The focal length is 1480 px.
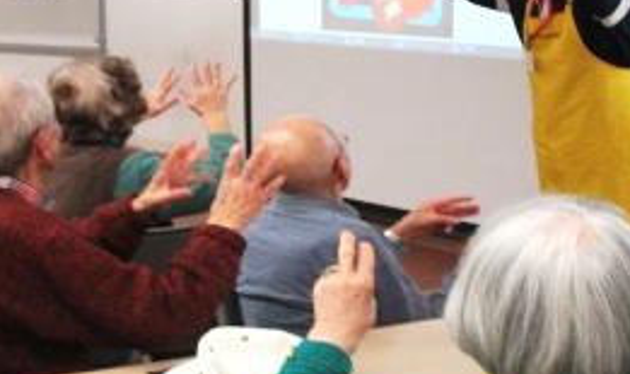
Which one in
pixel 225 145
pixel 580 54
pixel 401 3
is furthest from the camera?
pixel 401 3

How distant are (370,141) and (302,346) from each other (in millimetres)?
5747

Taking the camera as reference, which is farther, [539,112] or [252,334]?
[539,112]

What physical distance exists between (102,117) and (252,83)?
14.7 feet

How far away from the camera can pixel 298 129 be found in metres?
2.89

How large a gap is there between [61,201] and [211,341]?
1351 millimetres

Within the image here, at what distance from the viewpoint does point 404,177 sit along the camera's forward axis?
7345 mm

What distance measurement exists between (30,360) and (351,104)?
5115mm

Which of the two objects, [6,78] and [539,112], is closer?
[6,78]

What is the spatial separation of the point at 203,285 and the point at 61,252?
0.25 metres

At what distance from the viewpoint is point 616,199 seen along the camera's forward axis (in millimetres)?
5273

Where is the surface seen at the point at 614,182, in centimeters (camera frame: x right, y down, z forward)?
(106, -2, 525)

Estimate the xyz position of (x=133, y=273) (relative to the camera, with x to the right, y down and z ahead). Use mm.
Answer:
(-306, 147, 2494)

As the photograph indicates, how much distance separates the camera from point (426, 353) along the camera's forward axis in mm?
2586

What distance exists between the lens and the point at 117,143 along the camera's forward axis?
3755mm

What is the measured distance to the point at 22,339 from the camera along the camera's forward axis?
2592mm

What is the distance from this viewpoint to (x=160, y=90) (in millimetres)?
3976

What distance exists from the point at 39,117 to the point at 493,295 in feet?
4.26

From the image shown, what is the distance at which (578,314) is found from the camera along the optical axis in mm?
1520

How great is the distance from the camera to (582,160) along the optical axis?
5314 mm

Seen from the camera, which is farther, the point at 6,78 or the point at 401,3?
the point at 401,3

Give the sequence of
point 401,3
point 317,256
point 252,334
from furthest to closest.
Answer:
1. point 401,3
2. point 317,256
3. point 252,334

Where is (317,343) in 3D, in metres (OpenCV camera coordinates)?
(0.00, 0.19, 1.82)
